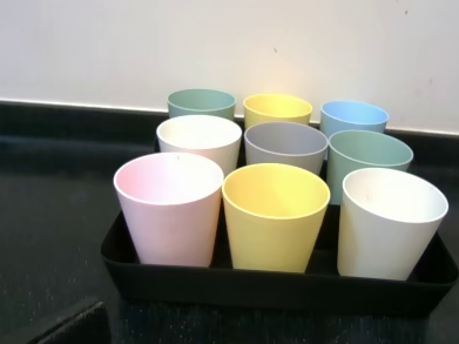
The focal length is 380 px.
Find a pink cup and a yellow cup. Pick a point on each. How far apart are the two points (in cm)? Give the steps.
Pink cup: at (167, 182), depth: about 30.4 cm
Yellow cup: at (276, 194), depth: about 29.9 cm
Difference in the image plane: about 8.8 cm
Depth difference = 30.4 - 29.9 = 0.5 cm
Distance = sqrt(difference in the image plane^2 + depth difference^2) = sqrt(8.8^2 + 0.5^2) = 8.8 cm
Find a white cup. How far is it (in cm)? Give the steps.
Location: (393, 204)
Opposite edges: (388, 279), (397, 170)
Apparent span = sqrt((397 - 388)^2 + (279 - 170)^2) = 109 px
Real span: about 8.7 cm
Depth = focal length * real span / apparent span = 380 * 8.7 / 109 = 30.3 cm
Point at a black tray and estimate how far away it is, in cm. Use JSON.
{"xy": [216, 285], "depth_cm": 27.0}
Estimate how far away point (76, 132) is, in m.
0.488
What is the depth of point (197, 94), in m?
0.434
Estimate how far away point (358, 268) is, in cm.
28.3
